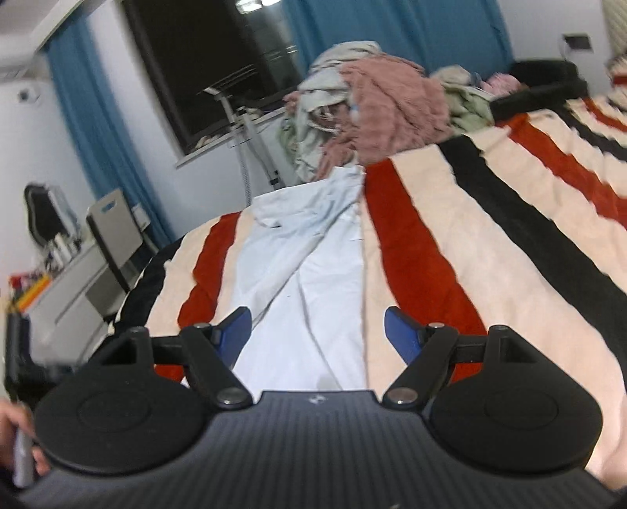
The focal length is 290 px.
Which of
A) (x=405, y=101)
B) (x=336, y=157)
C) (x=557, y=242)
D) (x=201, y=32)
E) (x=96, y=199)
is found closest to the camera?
(x=557, y=242)

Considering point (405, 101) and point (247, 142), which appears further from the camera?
point (247, 142)

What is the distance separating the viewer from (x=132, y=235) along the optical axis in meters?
1.356

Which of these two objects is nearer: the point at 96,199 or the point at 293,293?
the point at 293,293

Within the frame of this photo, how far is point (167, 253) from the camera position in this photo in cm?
72.9

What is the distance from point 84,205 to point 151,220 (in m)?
0.552

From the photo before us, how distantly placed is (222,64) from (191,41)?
0.303 m

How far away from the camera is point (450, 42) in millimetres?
1356

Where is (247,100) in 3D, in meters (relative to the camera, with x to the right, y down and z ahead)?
(-0.470, -0.943, 1.725)

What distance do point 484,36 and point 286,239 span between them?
1.924 metres

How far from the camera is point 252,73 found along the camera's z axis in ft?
5.376

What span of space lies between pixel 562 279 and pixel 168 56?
224.0 centimetres

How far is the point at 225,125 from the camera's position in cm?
176.0

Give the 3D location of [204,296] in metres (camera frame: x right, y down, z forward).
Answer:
(-0.211, 0.099, 0.505)

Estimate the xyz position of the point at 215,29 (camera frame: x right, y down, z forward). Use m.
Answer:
(-0.684, -1.416, 1.453)

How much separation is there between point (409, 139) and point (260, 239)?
0.819 metres

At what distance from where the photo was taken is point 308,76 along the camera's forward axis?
50.66 inches

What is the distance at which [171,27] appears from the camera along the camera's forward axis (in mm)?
1393

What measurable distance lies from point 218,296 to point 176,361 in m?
0.435

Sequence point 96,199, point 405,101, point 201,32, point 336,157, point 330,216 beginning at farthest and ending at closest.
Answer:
point 96,199
point 201,32
point 336,157
point 405,101
point 330,216

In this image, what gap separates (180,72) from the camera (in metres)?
1.571

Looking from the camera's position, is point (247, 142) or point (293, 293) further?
point (247, 142)

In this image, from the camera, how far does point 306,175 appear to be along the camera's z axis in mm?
1360
